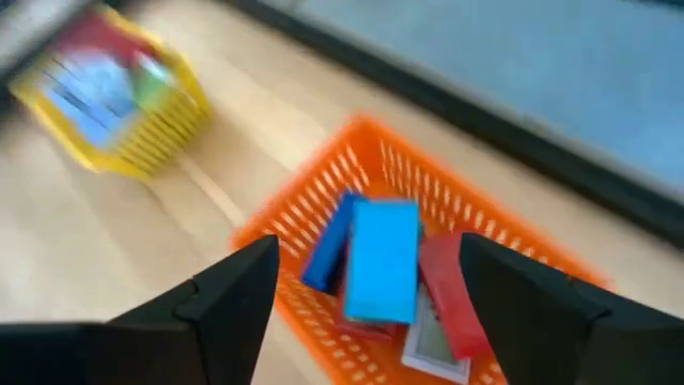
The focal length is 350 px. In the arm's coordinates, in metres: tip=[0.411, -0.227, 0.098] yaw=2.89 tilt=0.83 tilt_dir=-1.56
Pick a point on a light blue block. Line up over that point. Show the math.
Light blue block: pixel (383, 262)
Spot straight below the gripper: (397, 282)
Gap right in the image ~ -0.007 m
Gap up in the image ~ 0.010 m
Image right, in the arm's axes = (cos(yaw), sin(yaw)) = (cos(2.89), sin(2.89)) = (-0.969, 0.249)
Image up, in the arm's axes = (-sin(yaw), cos(yaw)) = (-0.249, -0.969)
Move = gap right * image right + gap up * image up = -0.007 * (-0.969, 0.249) + 0.010 * (-0.249, -0.969) = (0.004, -0.011) m
Target = tip + move = (0.411, -0.227) + (0.004, -0.011) = (0.415, -0.238) m
Length of the move = sqrt(0.004**2 + (-0.011)**2) = 0.012 m
Already lined up (within 0.02 m)? 0.012 < 0.02, so yes
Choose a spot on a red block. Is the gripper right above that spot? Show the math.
Red block: pixel (450, 294)
Spot straight below the gripper: (397, 282)
Gap right in the image ~ 0.024 m
Gap up in the image ~ -0.004 m
Image right, in the arm's axes = (cos(yaw), sin(yaw)) = (cos(2.89), sin(2.89)) = (-0.969, 0.249)
Image up, in the arm's axes = (-sin(yaw), cos(yaw)) = (-0.249, -0.969)
Move = gap right * image right + gap up * image up = 0.024 * (-0.969, 0.249) + (-0.004) * (-0.249, -0.969) = (-0.022, 0.010) m
Target = tip + move = (0.411, -0.227) + (-0.022, 0.010) = (0.389, -0.217) m
Length of the move = sqrt((-0.022)**2 + 0.010**2) = 0.024 m
Lined up (within 0.02 m)? 0.024 >= 0.02, so no
